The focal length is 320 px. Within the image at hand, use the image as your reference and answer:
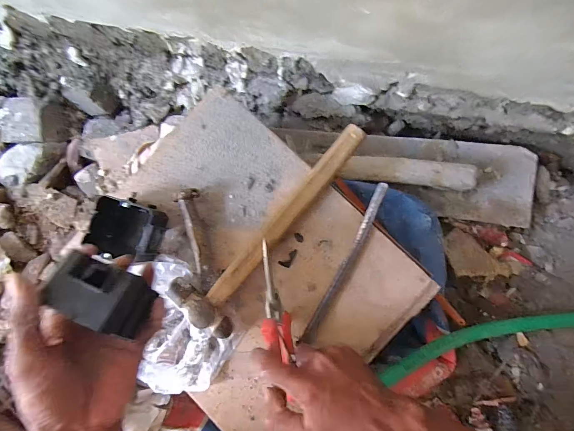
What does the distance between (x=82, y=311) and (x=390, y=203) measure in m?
0.377

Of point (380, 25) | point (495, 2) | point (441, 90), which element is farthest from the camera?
point (441, 90)

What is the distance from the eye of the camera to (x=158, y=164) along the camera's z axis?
0.399m

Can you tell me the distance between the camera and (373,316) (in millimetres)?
373

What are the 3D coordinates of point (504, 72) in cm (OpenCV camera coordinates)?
(25.0, -16.4, 36.9)

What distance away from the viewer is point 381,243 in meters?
0.375

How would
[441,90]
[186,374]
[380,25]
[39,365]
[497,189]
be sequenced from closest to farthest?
1. [39,365]
2. [380,25]
3. [186,374]
4. [441,90]
5. [497,189]

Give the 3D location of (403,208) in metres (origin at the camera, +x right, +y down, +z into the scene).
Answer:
(0.158, -0.009, 0.438)

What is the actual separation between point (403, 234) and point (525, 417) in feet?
1.108

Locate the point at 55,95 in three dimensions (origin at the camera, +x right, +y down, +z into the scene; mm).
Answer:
(-390, -202, 541)

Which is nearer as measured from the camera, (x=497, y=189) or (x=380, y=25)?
(x=380, y=25)

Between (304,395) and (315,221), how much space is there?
18.0 centimetres

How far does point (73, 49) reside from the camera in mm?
493

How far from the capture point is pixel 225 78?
0.480 meters

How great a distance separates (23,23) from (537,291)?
86.2cm

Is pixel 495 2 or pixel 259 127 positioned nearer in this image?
pixel 495 2

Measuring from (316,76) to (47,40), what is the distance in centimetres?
41.8

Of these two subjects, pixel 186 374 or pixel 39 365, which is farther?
pixel 186 374

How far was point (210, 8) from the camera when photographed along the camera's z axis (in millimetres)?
366

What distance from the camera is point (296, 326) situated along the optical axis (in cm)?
37.9

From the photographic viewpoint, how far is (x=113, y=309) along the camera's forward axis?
236 millimetres

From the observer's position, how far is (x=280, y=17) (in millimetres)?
348

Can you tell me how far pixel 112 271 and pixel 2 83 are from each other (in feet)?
1.796
